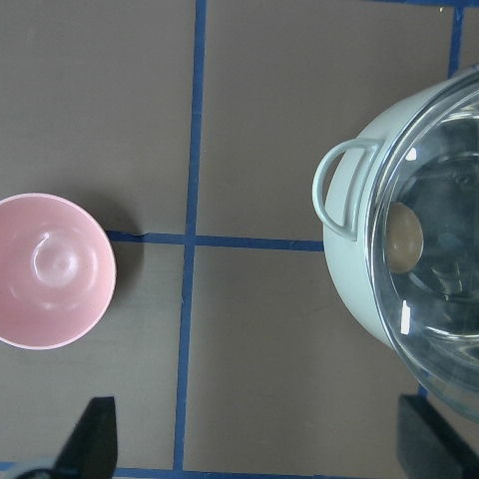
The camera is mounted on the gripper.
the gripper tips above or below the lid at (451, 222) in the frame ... Below
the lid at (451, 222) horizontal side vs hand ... Right
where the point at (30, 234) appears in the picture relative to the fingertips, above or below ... Above
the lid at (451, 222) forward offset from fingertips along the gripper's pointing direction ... 26 cm
